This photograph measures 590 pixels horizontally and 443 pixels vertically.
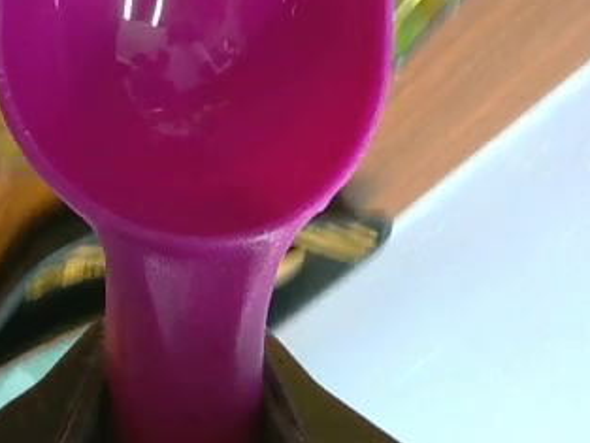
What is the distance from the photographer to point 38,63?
0.098 meters

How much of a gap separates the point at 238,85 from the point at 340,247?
0.312m

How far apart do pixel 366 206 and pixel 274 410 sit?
365 millimetres

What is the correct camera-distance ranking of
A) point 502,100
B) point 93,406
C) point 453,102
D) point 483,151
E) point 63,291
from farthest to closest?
point 483,151
point 502,100
point 453,102
point 63,291
point 93,406

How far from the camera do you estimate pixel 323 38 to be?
4.31 inches

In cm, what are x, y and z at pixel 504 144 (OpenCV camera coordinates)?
(12.4, -4.6, 46.9)

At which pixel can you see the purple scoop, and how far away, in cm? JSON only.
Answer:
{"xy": [193, 63], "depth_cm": 11.1}

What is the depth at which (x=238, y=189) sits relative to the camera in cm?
10.3

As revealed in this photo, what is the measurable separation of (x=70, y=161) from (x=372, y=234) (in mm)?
330

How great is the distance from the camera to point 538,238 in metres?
0.457

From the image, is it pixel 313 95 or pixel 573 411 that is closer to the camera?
pixel 313 95

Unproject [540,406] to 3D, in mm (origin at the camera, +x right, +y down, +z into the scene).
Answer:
(142, 109, 455)

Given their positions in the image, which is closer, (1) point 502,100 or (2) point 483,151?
(1) point 502,100

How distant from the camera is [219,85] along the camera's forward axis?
112 mm

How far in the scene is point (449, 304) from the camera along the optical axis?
0.490 metres

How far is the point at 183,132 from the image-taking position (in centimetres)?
10.9

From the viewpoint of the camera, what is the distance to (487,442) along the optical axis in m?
0.473

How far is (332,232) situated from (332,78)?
295 mm
